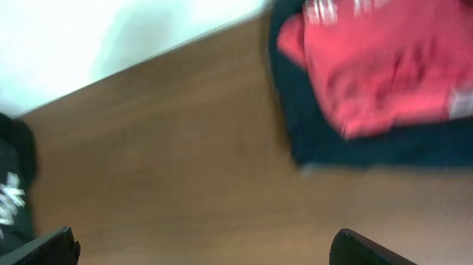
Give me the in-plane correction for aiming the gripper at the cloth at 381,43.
right by 23.5 centimeters, up by 3.9 centimeters
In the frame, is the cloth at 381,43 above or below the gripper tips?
above
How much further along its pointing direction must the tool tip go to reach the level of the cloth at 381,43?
31.5 centimeters
